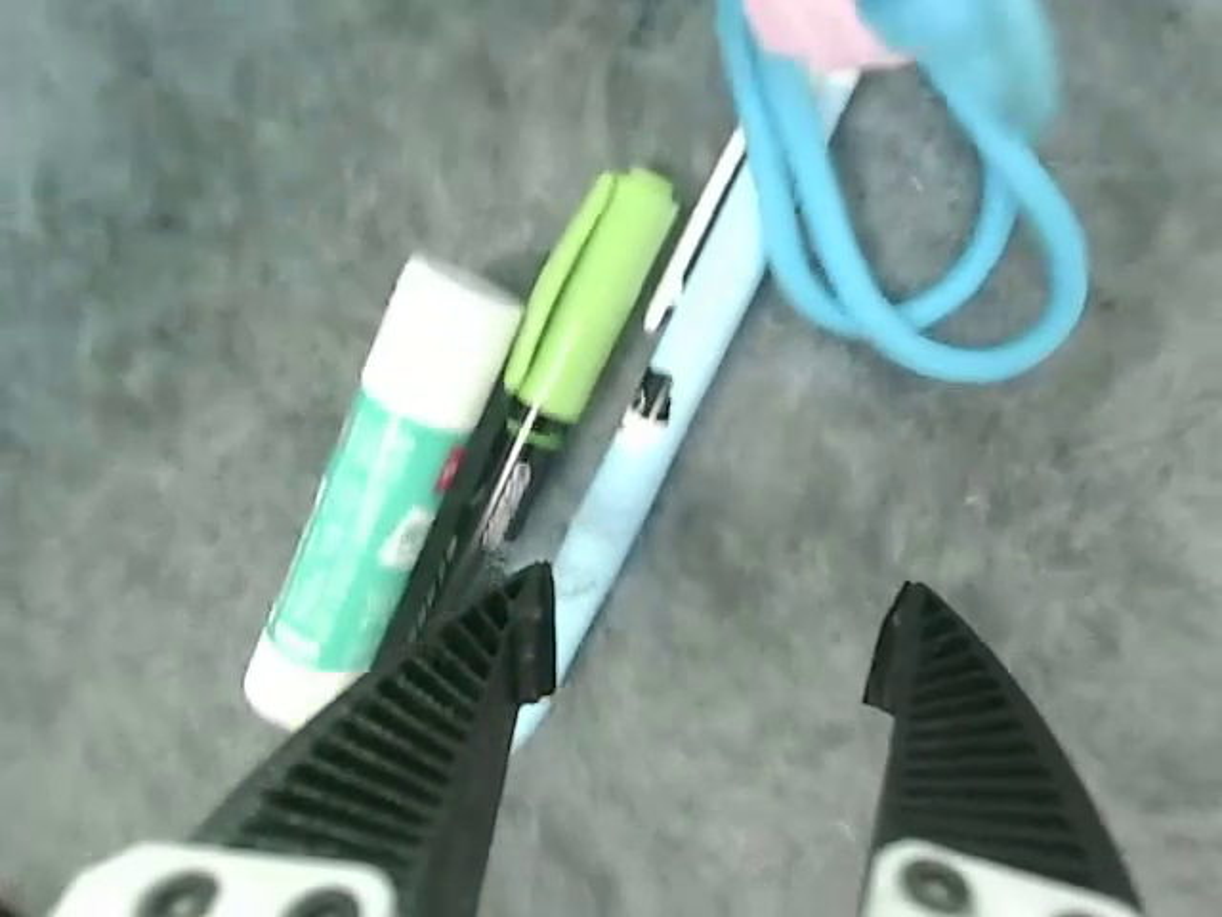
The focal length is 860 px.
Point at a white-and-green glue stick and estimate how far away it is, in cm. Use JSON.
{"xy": [375, 516], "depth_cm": 14.3}
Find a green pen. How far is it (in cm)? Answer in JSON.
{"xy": [573, 316], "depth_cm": 14.3}
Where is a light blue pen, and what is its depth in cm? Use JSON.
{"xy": [632, 461], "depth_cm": 15.3}
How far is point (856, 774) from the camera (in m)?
0.17
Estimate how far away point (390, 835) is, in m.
0.08
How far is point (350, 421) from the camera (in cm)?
14.2
